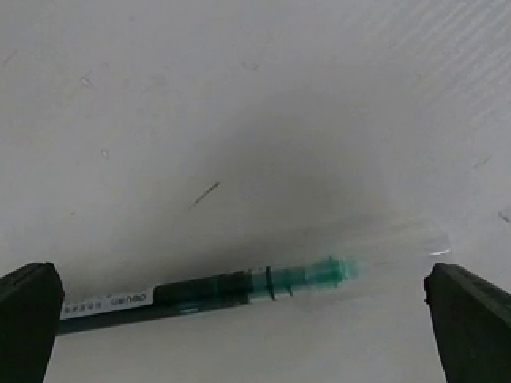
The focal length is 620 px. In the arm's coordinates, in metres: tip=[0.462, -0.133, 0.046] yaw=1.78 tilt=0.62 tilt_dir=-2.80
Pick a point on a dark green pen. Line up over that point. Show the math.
Dark green pen: at (268, 284)
Where the gripper would land: (255, 242)
Gap right in the image ≈ 0.005 m
Gap up in the image ≈ -0.011 m
Image right, in the arm's axes = (cos(yaw), sin(yaw)) = (cos(1.78), sin(1.78)) = (-0.208, 0.978)
Image up, in the arm's axes = (-sin(yaw), cos(yaw)) = (-0.978, -0.208)
Move = gap right × image right + gap up × image up = 0.005 × (-0.208, 0.978) + (-0.011) × (-0.978, -0.208) = (0.010, 0.007) m
Target = tip + move = (0.462, -0.133) + (0.010, 0.007) = (0.472, -0.126) m
Length of the move = √(0.010² + 0.007²) = 0.012 m
Lined up already (within 0.02 m)? 0.012 < 0.02, so yes
